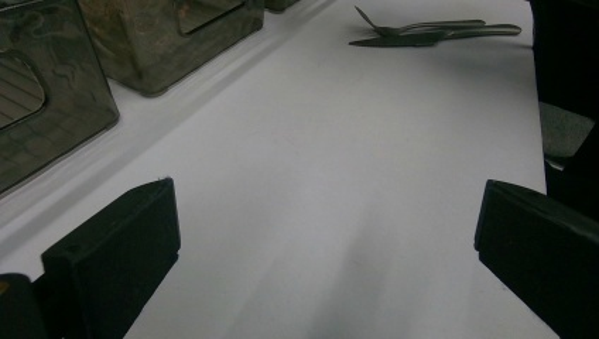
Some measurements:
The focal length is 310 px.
Operator: Estimate the camera's range to point x=540, y=175. In cm, please. Digits only.
Robot: 21.0
Operator: Estimate the camera's range to point x=113, y=213. In cm, please. Digits only.
Robot: 6.5
Operator: Estimate the camera's range to point x=190, y=143. In cm, please. Digits only.
Robot: 19.3
Operator: Estimate the camera's range to point x=235, y=216. In cm, please. Digits only.
Robot: 16.2
Operator: Estimate the camera's range to point x=581, y=189. In cm, please. Digits only.
Robot: 31.6
Operator: Estimate the camera's range to point x=160, y=147. In cm, please. Digits only.
Robot: 18.8
